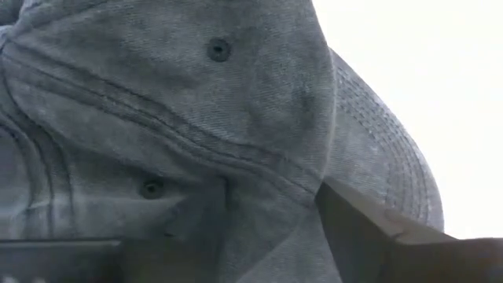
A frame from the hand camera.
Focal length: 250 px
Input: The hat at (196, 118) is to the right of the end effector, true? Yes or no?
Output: No
